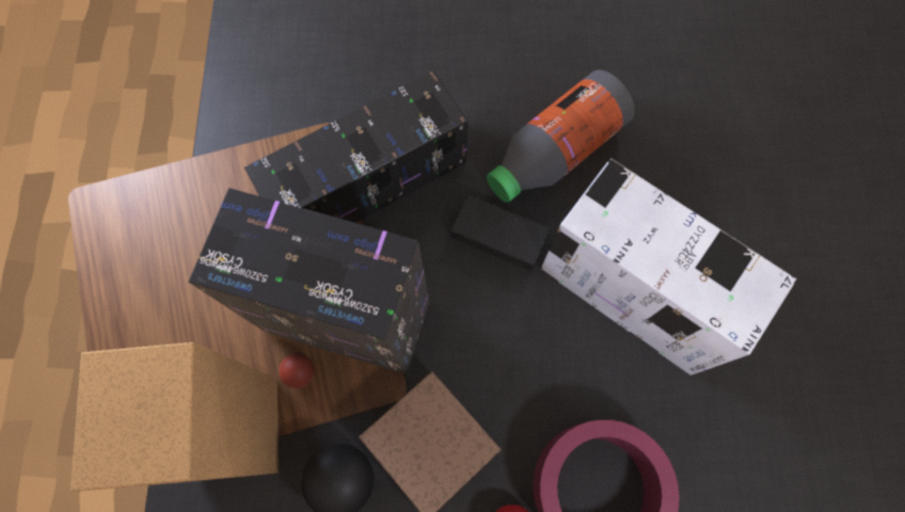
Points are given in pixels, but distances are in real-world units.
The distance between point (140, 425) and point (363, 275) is 5.8 inches.
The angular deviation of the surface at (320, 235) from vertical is 90°.
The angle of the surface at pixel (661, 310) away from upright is 0°.
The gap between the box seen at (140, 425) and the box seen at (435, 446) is 2.8 inches.
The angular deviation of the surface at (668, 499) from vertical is 90°.
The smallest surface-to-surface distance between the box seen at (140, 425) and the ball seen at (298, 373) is 0.2 inches.
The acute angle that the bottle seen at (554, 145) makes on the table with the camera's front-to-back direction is 51°.
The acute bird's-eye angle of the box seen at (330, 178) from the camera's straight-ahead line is 61°.
